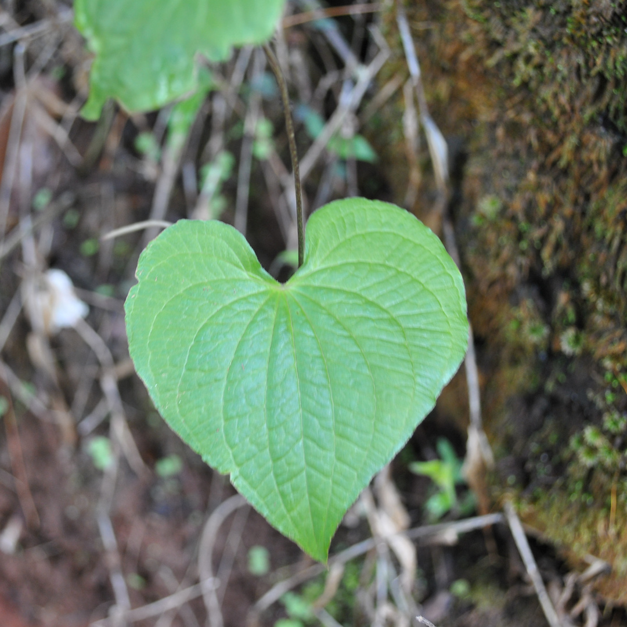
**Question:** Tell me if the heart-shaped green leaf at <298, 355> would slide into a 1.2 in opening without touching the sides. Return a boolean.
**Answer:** false

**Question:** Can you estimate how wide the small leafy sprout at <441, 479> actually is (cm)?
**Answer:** 1.9

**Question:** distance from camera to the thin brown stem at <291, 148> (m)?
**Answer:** 0.160

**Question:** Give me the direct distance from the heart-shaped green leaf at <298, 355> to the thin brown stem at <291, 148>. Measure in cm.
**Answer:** 5.4

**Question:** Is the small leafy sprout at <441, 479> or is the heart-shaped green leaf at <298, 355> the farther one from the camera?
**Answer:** small leafy sprout

